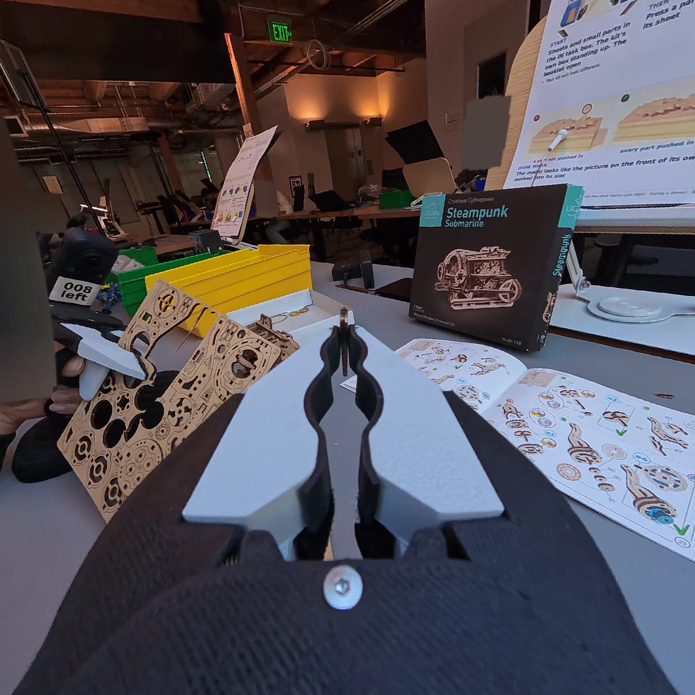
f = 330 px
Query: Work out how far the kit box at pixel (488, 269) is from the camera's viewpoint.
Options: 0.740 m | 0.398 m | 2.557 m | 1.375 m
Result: 0.398 m
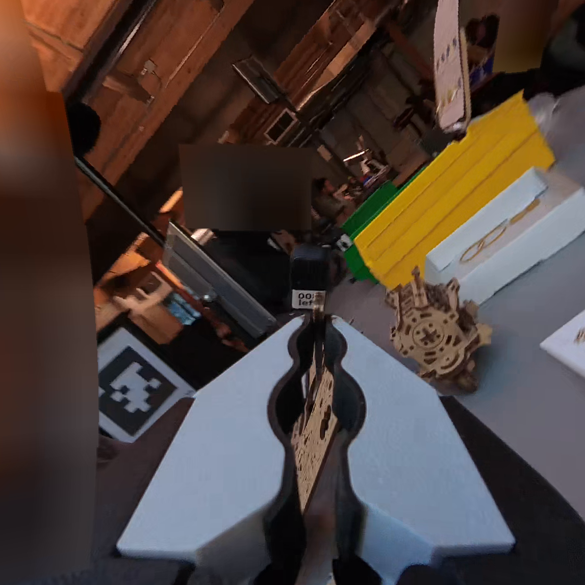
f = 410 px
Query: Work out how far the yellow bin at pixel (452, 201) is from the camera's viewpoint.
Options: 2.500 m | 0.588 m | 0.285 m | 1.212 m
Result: 0.588 m
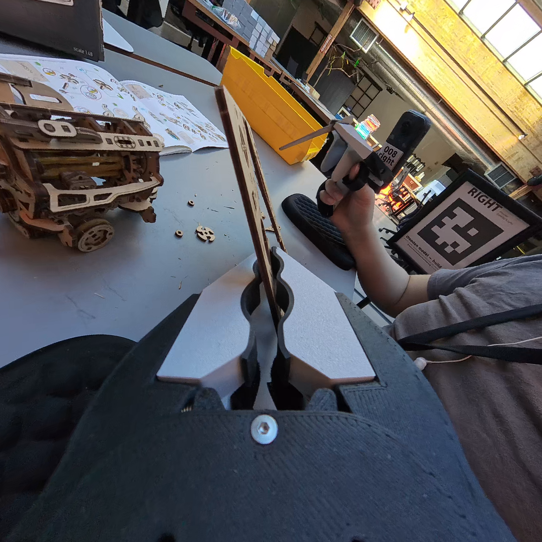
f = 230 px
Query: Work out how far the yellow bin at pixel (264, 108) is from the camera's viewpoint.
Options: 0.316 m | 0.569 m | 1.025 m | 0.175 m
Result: 0.569 m
